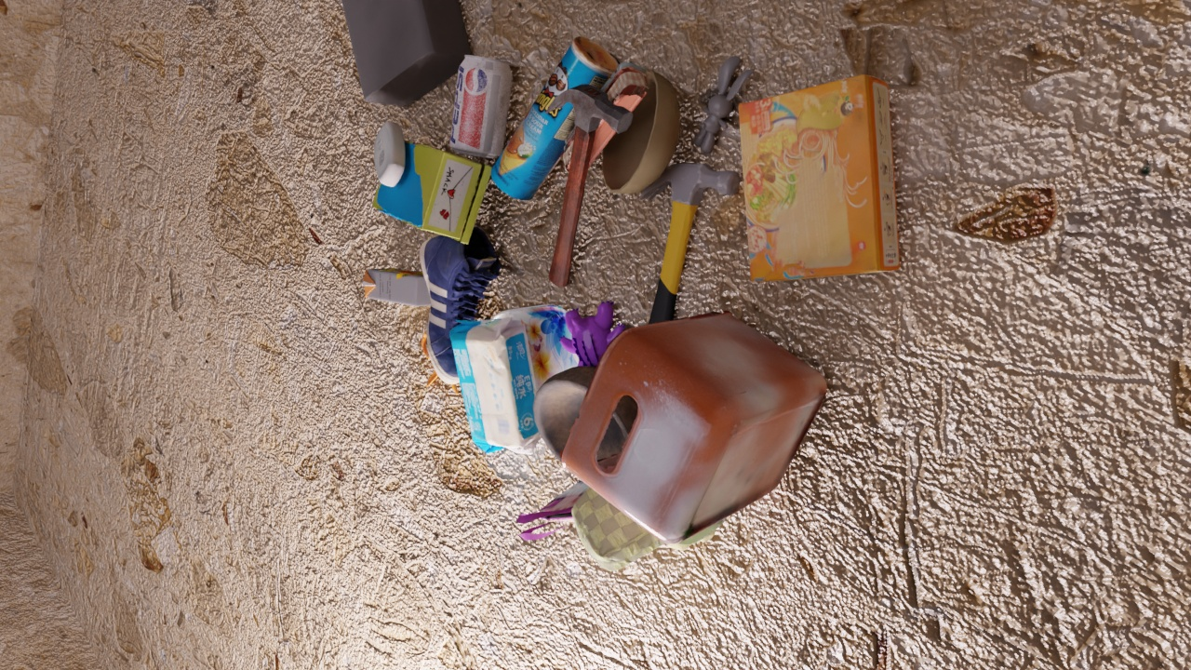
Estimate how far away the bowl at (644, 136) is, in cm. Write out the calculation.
Endpoints: (672, 84), (613, 192)
Actual size ~ 15.1 cm
Size in pixels = sqrt((672 - 613)**2 + (192 - 84)**2) = 123 px
Focal length ~ 850 px
Depth = focal length * actual size / size in pixels = 850 * 15.1 / 123 = 104.3 cm
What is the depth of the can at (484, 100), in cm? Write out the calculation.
Endpoints: (486, 57), (475, 156)
Actual size ~ 14.3 cm
Size in pixels = sqrt((486 - 475)**2 + (156 - 57)**2) = 100 px
Depth = focal length * actual size / size in pixels = 850 * 14.3 / 100 = 121.5 cm
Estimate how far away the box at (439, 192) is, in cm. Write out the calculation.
Endpoints: (378, 186), (477, 217)
Actual size ~ 15.5 cm
Size in pixels = sqrt((477 - 378)**2 + (217 - 186)**2) = 104 px
Depth = focal length * actual size / size in pixels = 850 * 15.5 / 104 = 126.7 cm
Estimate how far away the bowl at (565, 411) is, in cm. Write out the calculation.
Endpoints: (534, 409), (637, 409)
Actual size ~ 13.7 cm
Size in pixels = 637 - 534 = 103 px
Depth = focal length * actual size / size in pixels = 850 * 13.7 / 103 = 113.1 cm
